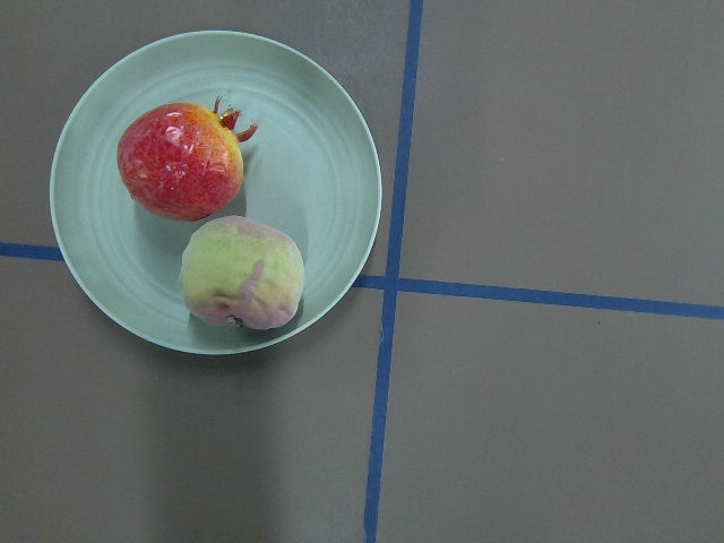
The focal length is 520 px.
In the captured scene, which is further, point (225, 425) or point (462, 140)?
point (462, 140)

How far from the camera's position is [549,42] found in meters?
0.415

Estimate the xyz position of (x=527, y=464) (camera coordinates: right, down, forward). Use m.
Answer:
(0.124, 0.147, 0.392)

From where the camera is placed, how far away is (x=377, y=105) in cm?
40.2

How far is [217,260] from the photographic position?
311 mm

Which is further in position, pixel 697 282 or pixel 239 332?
pixel 697 282

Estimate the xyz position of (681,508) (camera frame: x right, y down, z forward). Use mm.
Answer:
(245, 183, 398)

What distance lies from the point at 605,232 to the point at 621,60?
0.461ft

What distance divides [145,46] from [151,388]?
244 millimetres

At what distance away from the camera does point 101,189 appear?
373mm

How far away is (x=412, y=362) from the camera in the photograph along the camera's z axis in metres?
0.391

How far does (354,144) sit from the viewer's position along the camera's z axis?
38.2 centimetres

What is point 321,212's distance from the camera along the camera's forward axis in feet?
1.272

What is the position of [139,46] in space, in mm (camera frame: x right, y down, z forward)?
(-168, -168, 394)

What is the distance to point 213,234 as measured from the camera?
319 mm

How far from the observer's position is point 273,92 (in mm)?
389

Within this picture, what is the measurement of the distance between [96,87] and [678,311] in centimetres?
46.3

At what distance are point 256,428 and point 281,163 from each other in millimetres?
196

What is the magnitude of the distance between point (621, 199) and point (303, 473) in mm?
321

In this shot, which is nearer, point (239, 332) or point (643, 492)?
point (239, 332)

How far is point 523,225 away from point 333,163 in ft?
0.504
